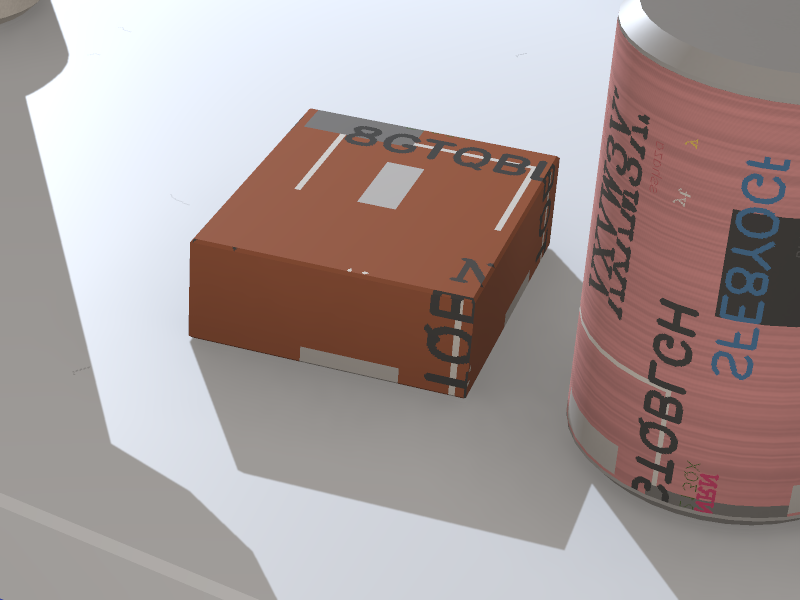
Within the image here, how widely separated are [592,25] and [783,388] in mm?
304

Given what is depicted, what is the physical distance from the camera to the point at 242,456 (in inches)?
18.12

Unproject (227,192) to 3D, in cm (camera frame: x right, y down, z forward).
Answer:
(-5.0, -3.1, 57.6)

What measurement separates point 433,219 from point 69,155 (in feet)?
0.446

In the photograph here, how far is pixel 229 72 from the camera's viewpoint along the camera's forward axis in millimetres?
650

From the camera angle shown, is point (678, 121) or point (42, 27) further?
point (42, 27)

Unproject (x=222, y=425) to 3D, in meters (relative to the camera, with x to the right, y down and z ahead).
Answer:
(-0.042, 0.030, 0.471)

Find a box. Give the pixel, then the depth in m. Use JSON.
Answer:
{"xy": [375, 251], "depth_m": 0.491}

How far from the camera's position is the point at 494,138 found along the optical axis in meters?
0.620

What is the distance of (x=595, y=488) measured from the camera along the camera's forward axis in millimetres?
459

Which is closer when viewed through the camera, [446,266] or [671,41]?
[671,41]

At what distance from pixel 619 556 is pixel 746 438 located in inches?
1.49

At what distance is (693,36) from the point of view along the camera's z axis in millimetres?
409

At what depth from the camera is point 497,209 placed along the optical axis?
515 mm

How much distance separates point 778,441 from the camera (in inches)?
17.09

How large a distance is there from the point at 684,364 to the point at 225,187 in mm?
192

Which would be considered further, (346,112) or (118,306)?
(346,112)

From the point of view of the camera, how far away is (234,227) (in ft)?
1.630
